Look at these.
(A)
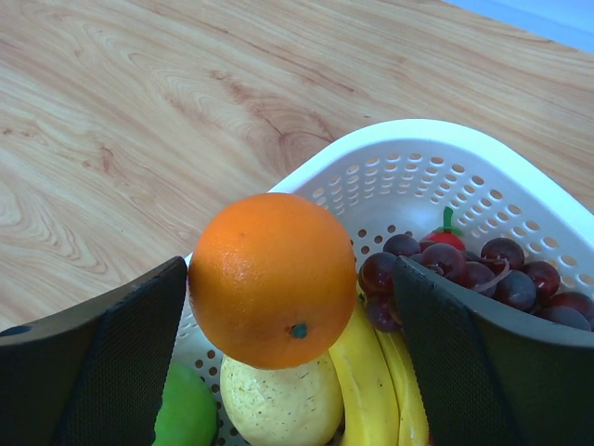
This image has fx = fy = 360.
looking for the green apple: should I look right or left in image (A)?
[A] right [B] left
B

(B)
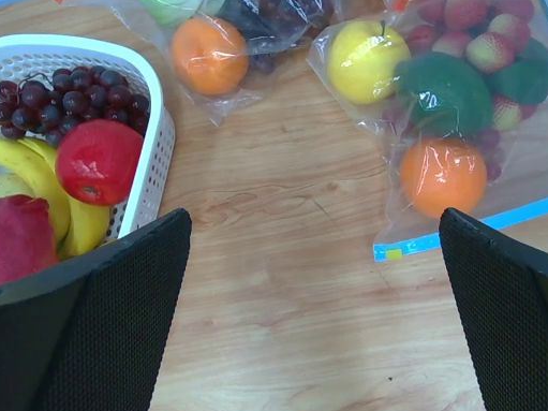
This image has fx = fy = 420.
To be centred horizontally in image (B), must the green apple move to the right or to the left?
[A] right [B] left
B

